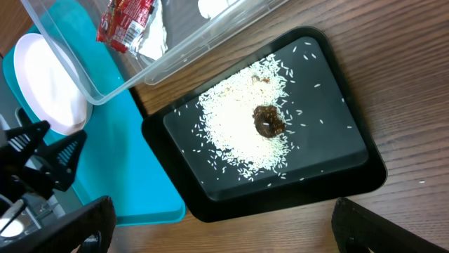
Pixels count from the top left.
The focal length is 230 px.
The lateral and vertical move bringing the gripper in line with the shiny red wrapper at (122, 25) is 0.125 meters to the left and 0.067 meters up.
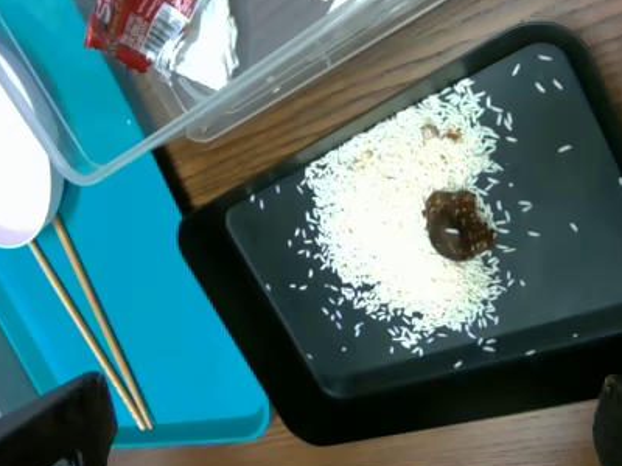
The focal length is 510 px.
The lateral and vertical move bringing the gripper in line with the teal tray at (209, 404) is 0.129 meters to the left and 0.267 meters down.
